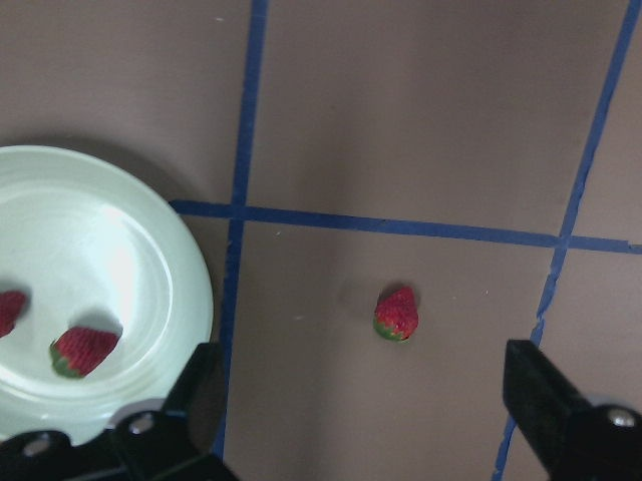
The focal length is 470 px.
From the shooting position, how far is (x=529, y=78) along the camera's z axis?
310 millimetres

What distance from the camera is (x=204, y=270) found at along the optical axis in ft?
0.969

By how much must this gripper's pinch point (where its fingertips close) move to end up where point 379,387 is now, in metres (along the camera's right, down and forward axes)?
(0.028, 0.077, 0.206)

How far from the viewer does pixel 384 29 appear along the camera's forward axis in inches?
11.42

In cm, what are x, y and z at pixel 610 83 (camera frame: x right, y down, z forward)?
(19.2, -10.6, 31.8)

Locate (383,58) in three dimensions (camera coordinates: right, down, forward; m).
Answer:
(0.034, -0.113, 0.295)

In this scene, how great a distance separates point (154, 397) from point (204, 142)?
6.95 inches

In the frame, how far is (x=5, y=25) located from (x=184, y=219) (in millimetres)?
147

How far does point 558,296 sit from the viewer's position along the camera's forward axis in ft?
1.187

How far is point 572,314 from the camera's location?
368mm

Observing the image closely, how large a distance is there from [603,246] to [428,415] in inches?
7.42

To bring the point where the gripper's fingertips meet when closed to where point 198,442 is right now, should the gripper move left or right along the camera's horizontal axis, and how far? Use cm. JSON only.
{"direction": "left", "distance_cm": 4.3}

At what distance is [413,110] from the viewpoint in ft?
1.006

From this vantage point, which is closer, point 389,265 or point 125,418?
point 125,418

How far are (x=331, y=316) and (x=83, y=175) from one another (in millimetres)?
186

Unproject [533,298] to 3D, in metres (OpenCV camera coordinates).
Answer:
(0.156, 0.045, 0.359)

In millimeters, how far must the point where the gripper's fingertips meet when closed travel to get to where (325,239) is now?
170

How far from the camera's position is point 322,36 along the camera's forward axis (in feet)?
0.941

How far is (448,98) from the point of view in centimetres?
30.7

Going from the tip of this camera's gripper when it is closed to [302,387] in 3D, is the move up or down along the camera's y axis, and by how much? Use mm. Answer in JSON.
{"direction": "down", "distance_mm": 74}

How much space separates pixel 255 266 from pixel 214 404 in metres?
0.194

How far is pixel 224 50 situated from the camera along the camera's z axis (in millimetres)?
282

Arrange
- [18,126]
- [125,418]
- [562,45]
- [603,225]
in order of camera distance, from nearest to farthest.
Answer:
[125,418] → [18,126] → [562,45] → [603,225]

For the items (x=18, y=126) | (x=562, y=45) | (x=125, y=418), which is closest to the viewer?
(x=125, y=418)

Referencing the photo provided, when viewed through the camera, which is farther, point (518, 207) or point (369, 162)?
point (518, 207)

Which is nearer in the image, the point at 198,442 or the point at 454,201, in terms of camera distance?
the point at 198,442

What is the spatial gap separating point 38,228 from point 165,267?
0.262 ft
